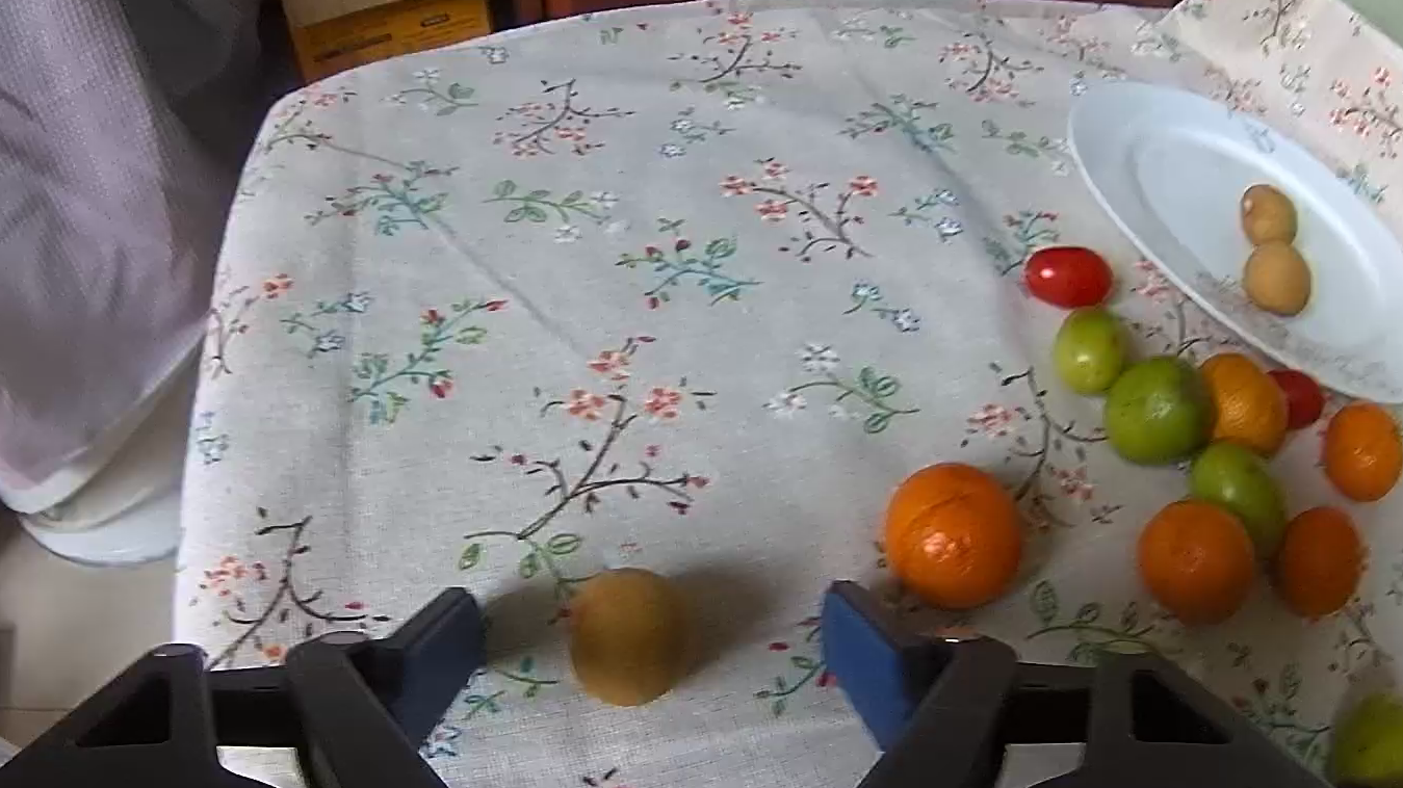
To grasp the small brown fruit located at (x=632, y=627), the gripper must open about two centimetres.
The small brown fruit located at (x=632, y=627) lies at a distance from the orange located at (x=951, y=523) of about seven centimetres.
